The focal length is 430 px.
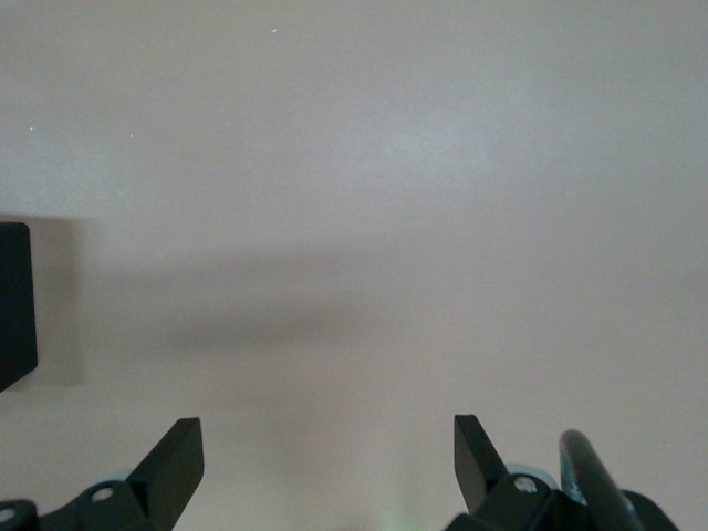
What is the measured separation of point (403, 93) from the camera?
566mm

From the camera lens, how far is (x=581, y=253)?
0.599 m

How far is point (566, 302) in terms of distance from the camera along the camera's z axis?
0.611 m

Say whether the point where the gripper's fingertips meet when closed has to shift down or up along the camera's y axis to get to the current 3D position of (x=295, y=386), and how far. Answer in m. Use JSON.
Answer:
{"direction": "down", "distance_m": 0.119}

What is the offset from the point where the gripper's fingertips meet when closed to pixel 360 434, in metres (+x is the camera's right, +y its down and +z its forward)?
(0.016, 0.195, 0.487)

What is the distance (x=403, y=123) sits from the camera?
22.55 inches

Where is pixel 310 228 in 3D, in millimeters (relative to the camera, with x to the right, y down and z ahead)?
(-65, -54, 599)

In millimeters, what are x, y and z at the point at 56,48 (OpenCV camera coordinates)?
(-398, -291, 564)

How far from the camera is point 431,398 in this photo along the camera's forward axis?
0.639 metres

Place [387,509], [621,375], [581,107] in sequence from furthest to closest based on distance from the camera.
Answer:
[387,509]
[621,375]
[581,107]

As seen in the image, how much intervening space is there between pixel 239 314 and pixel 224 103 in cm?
29.3

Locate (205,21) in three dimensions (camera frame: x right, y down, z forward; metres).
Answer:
(-0.198, -0.322, 0.555)

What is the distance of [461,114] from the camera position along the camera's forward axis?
1.868 ft

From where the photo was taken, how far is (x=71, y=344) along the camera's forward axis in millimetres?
634

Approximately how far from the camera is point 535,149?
57.6 cm

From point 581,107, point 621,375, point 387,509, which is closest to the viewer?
point 581,107

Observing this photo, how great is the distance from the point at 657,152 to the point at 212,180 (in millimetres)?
607

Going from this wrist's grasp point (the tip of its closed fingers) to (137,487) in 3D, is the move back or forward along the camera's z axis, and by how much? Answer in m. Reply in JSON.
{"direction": "back", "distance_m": 0.048}

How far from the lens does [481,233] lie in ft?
1.957

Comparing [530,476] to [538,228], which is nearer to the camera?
[530,476]

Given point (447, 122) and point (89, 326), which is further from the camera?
point (89, 326)

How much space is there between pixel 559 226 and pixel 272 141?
412 millimetres

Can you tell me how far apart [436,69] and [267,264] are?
35.0 centimetres

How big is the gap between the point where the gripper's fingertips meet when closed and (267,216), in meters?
0.467

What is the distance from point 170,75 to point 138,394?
1.521 ft

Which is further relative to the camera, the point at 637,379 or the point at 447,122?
the point at 637,379

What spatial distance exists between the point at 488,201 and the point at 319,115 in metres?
0.258
